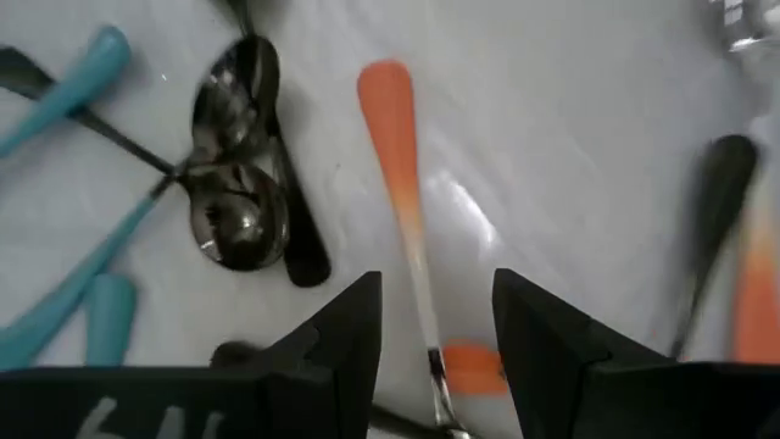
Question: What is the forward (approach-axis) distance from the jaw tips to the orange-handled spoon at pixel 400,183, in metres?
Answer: 0.058 metres

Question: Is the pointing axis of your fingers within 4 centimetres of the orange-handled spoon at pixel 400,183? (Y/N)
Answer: Y

